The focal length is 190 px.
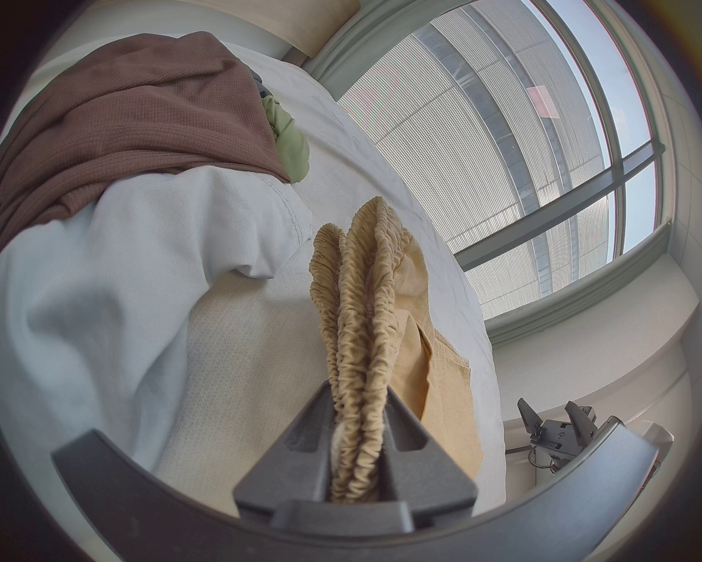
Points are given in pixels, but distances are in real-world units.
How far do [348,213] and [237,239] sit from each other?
0.213 meters

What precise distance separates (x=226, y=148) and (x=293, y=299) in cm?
12.8

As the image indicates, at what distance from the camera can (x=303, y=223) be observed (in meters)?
0.168

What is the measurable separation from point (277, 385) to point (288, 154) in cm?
21.8

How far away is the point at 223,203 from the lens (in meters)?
0.091

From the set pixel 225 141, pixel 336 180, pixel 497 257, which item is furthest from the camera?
pixel 497 257

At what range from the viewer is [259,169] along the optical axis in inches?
5.12

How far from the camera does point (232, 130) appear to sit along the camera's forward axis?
111 mm

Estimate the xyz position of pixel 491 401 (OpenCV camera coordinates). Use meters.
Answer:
(0.543, 0.462, 0.554)

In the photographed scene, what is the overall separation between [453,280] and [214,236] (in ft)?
2.739

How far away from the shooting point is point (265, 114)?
5.71 inches

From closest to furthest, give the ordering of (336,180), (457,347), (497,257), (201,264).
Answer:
(201,264) < (336,180) < (457,347) < (497,257)

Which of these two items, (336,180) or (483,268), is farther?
(483,268)

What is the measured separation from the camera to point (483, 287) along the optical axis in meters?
1.376

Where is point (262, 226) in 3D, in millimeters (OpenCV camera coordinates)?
(-58, -37, 115)

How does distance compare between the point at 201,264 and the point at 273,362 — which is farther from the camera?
the point at 273,362

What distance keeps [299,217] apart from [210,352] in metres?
0.126

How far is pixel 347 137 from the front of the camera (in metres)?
0.471

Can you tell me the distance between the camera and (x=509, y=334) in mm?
1445

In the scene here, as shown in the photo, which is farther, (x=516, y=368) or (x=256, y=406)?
(x=516, y=368)

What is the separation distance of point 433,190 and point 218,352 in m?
1.282

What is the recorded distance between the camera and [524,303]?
1.358 m

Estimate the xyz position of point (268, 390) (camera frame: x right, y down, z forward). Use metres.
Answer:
(-0.054, 0.072, 0.109)
